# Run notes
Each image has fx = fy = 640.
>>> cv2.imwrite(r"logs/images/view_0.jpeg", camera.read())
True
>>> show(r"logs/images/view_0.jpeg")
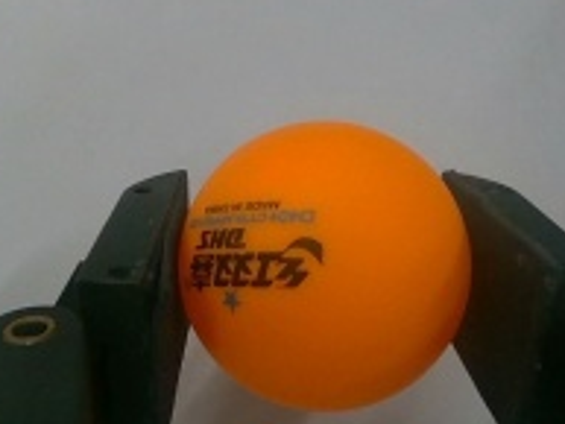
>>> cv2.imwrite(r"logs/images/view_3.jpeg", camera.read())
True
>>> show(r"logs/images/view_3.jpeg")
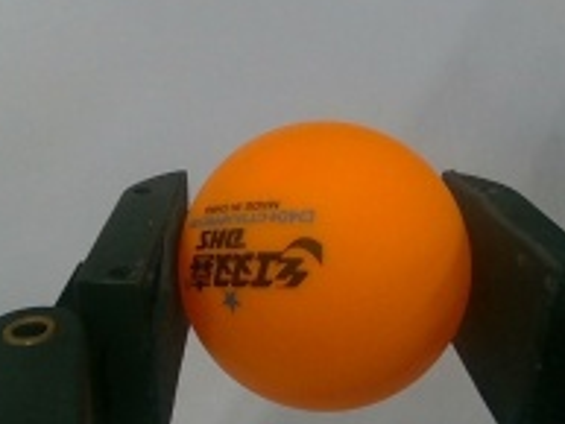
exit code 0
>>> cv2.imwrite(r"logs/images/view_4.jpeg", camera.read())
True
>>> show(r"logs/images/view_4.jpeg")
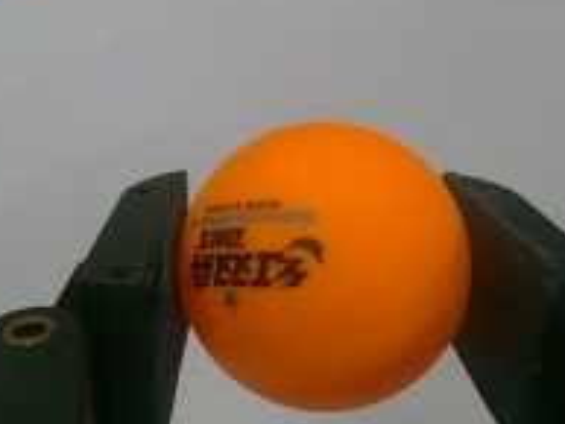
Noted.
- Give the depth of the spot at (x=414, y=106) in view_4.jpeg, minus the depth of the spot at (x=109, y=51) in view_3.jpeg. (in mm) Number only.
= 96
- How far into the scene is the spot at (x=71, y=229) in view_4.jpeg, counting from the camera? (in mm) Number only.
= 256
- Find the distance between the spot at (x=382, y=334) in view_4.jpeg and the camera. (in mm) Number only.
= 82
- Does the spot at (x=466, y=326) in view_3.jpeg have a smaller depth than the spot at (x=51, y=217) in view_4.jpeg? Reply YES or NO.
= YES.
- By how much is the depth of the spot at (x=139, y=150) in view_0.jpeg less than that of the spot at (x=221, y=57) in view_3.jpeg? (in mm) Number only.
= 90
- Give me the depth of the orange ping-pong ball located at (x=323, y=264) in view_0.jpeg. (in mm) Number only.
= 76
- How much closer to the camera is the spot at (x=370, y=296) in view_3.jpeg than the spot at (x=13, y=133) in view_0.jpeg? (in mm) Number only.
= 70
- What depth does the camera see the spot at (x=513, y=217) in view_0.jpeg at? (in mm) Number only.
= 86
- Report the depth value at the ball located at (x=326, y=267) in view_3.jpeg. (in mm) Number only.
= 82
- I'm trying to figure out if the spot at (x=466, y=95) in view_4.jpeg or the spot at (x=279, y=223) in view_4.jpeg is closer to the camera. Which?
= spot at (x=279, y=223) in view_4.jpeg
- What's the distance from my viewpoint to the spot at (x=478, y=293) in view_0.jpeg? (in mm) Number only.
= 91
